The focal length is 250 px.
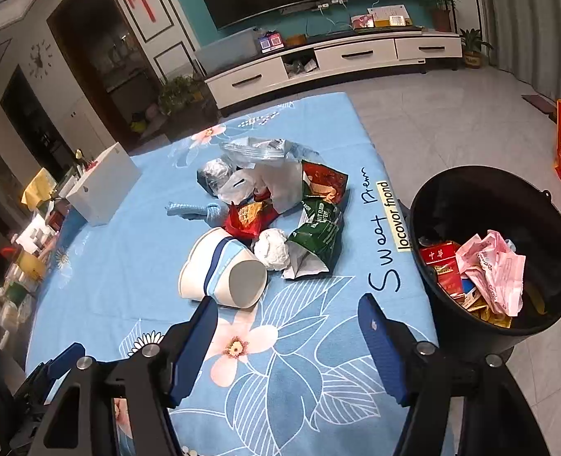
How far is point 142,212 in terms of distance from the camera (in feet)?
1.525

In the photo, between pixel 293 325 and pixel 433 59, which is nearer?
pixel 293 325

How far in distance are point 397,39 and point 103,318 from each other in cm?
209.5

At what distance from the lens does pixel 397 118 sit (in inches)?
44.61

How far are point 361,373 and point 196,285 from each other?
17.8 centimetres

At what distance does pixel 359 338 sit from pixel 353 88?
175.4 centimetres

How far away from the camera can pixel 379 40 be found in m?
1.321

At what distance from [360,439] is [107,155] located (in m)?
0.699

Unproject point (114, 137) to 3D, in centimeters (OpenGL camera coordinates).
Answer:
(-190.1, 104.4, -231.6)

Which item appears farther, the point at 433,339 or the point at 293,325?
the point at 293,325

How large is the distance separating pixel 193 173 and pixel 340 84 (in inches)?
63.17

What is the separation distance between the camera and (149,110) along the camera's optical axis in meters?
2.951

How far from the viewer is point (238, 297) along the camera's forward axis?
22.9cm

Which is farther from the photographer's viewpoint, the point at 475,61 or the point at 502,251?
the point at 475,61

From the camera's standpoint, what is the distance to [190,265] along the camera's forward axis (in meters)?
0.264

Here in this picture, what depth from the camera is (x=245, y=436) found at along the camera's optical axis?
0.162 m

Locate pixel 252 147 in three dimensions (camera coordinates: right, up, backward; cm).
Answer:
(-2.9, 8.3, -25.3)

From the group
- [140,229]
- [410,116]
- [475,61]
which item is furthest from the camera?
[475,61]

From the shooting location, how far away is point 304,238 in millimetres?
222

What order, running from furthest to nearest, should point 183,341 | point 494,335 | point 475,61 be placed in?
point 475,61 > point 494,335 > point 183,341

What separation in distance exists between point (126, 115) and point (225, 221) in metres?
3.341

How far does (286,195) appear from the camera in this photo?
0.291 meters

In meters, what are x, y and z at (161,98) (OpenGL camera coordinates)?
(-1.006, 1.090, -1.759)
